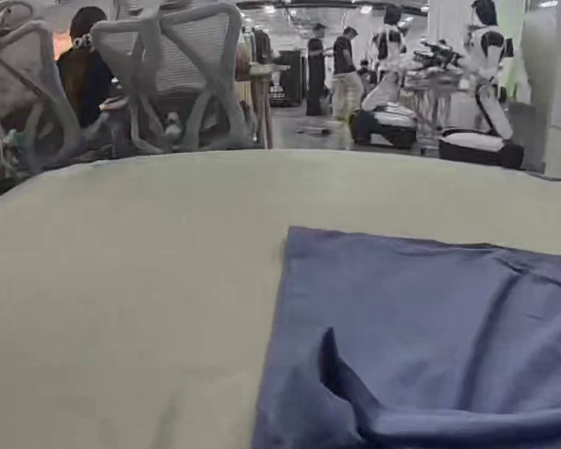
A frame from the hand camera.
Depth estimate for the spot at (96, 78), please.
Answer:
1376 millimeters
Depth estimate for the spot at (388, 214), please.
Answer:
497 millimeters
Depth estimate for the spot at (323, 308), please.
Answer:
285 millimeters
